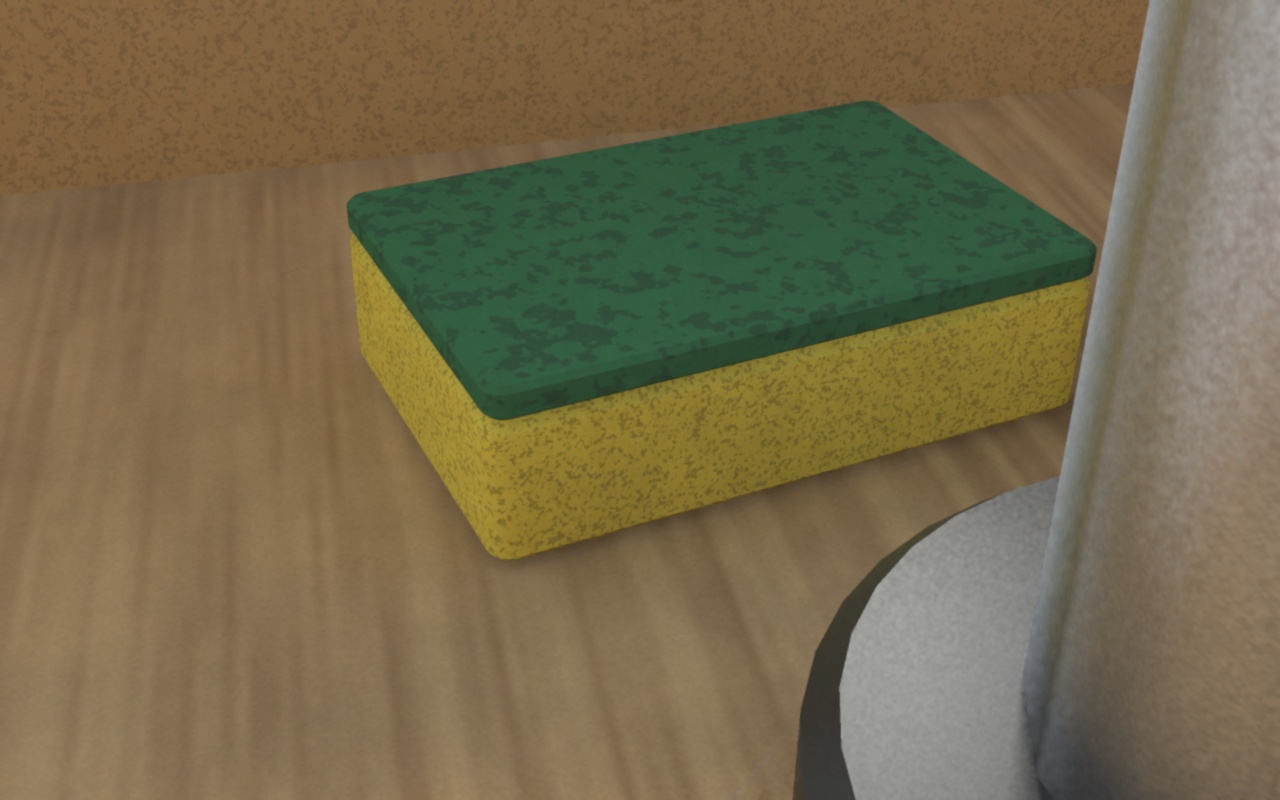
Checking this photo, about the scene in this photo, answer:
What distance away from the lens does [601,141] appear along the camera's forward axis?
38.5 cm

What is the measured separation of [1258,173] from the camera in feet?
0.384

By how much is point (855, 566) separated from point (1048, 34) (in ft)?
0.686

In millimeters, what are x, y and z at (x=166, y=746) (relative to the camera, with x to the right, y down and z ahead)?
(-64, 47, 215)

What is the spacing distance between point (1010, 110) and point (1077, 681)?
0.902 ft

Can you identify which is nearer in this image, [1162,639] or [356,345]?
[1162,639]

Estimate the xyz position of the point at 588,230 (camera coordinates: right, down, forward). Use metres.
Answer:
(-0.009, -0.029, 0.272)

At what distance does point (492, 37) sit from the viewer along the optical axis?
367 mm

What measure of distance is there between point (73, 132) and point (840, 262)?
0.185m

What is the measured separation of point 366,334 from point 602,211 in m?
0.049

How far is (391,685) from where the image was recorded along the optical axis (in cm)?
22.5

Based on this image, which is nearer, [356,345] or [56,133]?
[356,345]

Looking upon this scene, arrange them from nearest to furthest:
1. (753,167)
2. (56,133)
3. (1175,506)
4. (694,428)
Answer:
(1175,506)
(694,428)
(753,167)
(56,133)

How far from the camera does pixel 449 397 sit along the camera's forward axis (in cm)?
24.8

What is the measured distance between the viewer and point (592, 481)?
0.246m

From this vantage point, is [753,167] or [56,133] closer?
[753,167]

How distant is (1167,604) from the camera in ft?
0.451

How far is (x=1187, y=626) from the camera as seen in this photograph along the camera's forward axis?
0.135 m

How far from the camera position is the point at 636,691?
225 millimetres

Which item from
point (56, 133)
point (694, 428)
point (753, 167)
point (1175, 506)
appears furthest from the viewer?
point (56, 133)

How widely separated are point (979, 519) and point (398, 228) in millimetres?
118

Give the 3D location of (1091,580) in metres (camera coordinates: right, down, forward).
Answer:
(0.042, 0.017, 0.148)

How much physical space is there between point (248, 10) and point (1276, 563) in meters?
0.279
